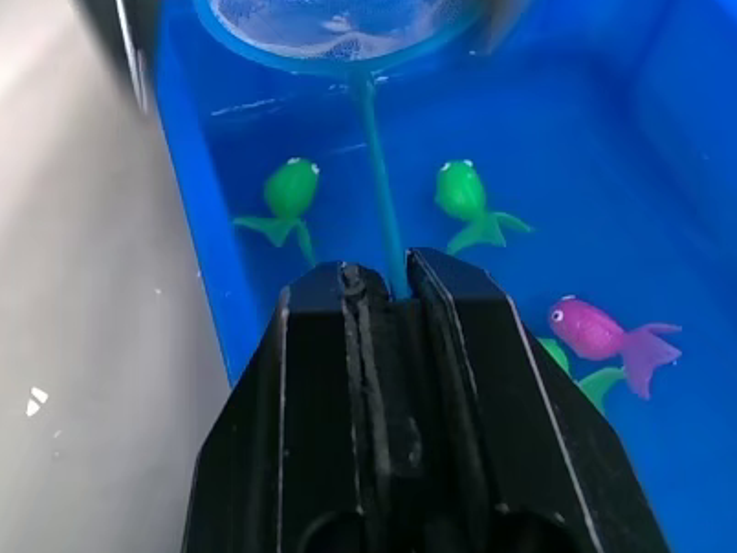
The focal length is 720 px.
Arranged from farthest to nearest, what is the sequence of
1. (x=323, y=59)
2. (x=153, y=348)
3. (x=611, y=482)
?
(x=153, y=348) > (x=323, y=59) > (x=611, y=482)

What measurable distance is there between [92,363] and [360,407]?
0.198 meters

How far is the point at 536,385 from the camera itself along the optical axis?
67 millimetres

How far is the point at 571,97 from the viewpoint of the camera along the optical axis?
27.8cm

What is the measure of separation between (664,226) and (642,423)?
7.3cm

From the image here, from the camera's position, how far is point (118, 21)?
0.109 meters

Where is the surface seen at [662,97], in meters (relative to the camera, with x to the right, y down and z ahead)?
(0.108, -0.066, 0.262)

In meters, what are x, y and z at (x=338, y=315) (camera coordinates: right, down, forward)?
(-0.003, 0.004, 0.071)

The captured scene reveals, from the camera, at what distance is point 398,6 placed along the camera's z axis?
17.5 cm

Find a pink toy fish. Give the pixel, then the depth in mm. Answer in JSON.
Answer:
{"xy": [593, 330], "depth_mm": 224}

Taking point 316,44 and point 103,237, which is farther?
point 103,237

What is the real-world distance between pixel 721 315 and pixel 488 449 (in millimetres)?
202

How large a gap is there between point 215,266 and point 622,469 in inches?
5.15

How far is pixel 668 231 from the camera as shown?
0.250m

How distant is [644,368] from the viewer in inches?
8.85

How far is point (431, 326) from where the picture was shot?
72 mm

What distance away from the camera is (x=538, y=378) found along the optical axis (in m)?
0.068
